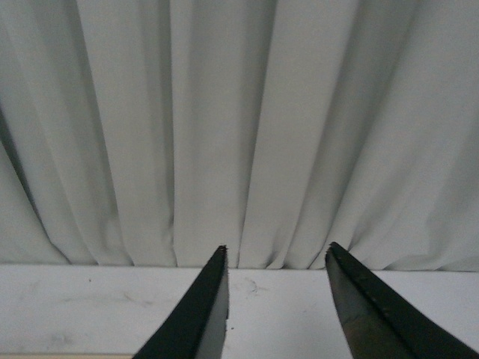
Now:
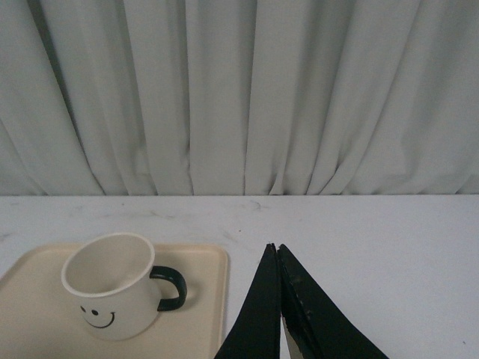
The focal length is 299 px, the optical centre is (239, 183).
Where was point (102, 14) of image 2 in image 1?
[57, 71]
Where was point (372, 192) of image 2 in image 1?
[384, 268]
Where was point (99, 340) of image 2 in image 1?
out of view
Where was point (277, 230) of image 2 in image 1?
[277, 327]
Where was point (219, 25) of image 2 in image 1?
[216, 89]
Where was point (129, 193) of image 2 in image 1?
[98, 263]
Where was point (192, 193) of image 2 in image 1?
[176, 265]
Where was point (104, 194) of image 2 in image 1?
[68, 262]
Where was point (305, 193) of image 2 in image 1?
[309, 267]
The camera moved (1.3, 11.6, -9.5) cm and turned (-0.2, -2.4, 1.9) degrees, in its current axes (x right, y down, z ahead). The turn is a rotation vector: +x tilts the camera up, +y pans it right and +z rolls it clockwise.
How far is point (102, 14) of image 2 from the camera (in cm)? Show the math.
Match in image 1: (57, 71)
Lens distortion: small
Corrected for the turn = (57, 71) rotated by (0.2, 2.4, -1.9) degrees = (70, 78)
Disparity in y = 78 - 14 = 64 px
Pixels from centre = 78 - 183 = -105 px
Depth = (focal length * move down - pixels from centre * move ahead) / disparity = (299 * 11.6 - (-105) * (-9.5)) / 64 = (3468.4 - 997.5) / 64 = 2470.9 / 64 = 38.6 cm
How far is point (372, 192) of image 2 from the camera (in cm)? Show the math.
Match in image 1: (384, 268)
Lens distortion: small
Corrected for the turn = (384, 268) rotated by (0.2, 2.4, -1.9) degrees = (402, 264)
Disparity in y = 264 - 192 = 72 px
Pixels from centre = 264 - 183 = 81 px
Depth = (focal length * move down - pixels from centre * move ahead) / disparity = (299 * 11.6 - 81 * (-9.5)) / 72 = (3468.4 - (-769.5)) / 72 = 4237.9 / 72 = 58.9 cm
